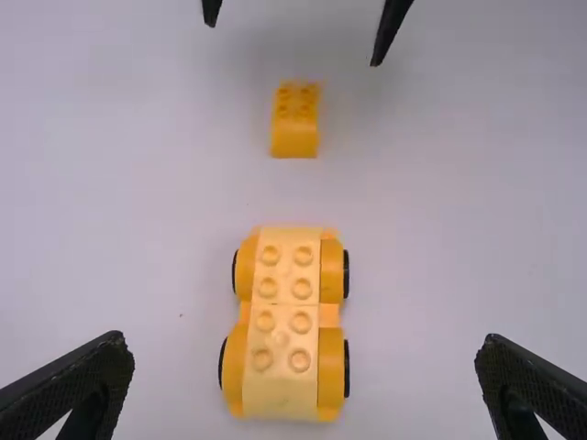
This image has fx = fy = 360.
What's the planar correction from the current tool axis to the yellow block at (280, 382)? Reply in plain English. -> The sideways and vertical offset from the gripper's axis to the yellow block at (280, 382) is 1cm left and 5cm down.
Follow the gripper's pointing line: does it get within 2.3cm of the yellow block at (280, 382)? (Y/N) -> N
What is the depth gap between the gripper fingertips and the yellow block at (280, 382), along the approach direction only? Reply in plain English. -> Projected onto the approach axis, the distance from the fingertips to the yellow block at (280, 382) comes to 3cm.
